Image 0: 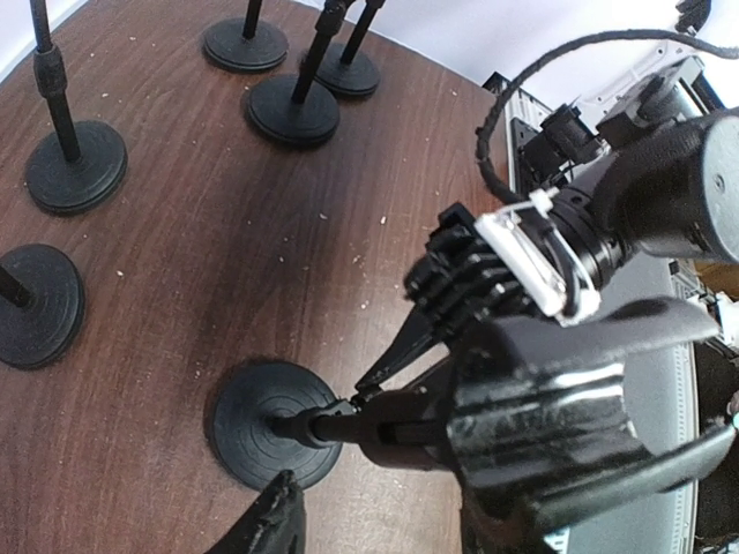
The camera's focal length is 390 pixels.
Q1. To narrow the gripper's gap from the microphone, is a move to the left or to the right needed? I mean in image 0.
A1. left

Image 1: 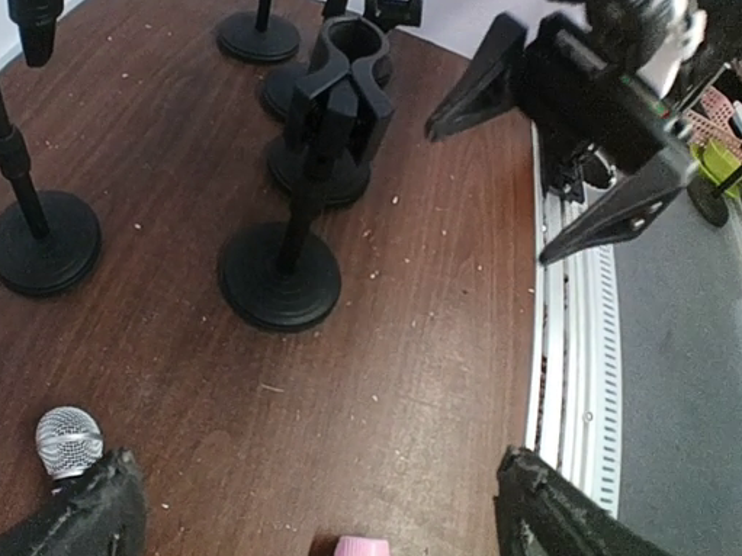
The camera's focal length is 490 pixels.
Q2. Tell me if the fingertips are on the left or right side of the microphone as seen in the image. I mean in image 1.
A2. right

